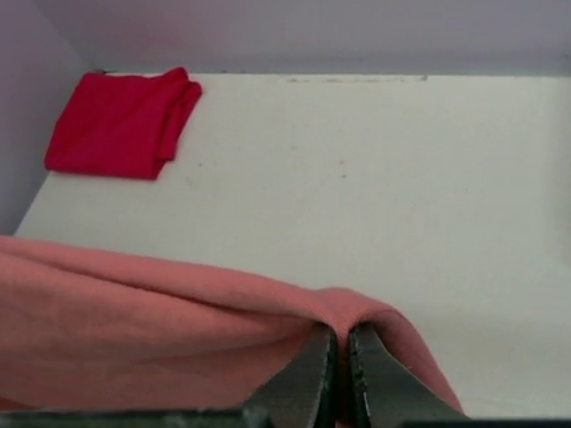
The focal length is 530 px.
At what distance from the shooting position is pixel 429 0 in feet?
2.460

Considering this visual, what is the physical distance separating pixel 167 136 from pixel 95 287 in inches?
30.99

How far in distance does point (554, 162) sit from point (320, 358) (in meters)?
0.694

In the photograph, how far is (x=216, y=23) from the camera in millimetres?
925

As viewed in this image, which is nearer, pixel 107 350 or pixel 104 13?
pixel 107 350

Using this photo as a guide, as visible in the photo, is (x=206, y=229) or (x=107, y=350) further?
(x=206, y=229)

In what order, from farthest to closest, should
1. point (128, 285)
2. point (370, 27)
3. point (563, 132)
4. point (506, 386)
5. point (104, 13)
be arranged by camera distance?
point (104, 13)
point (370, 27)
point (563, 132)
point (506, 386)
point (128, 285)

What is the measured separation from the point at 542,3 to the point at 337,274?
1.538 feet

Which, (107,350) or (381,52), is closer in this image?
(107,350)

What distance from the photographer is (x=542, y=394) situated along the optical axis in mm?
546

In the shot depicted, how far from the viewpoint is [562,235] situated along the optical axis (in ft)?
2.066

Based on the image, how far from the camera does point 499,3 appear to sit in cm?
71.6

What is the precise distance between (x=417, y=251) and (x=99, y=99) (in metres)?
0.673

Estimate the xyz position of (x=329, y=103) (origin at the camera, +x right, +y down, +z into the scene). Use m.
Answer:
(0.075, -0.184, 0.881)

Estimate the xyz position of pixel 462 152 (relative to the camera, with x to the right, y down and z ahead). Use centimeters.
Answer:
(25.8, -9.0, 74.5)

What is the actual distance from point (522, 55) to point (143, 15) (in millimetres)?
643

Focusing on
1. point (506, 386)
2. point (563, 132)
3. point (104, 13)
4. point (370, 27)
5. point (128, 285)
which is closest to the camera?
point (128, 285)

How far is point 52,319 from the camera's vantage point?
7.34 inches

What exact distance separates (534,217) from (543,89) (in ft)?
0.731

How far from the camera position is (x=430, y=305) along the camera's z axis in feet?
2.115

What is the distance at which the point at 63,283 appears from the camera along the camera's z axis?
0.183 meters

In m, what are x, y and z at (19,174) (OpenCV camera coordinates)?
(-0.483, -0.070, 1.023)

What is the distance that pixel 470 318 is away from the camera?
61.8cm
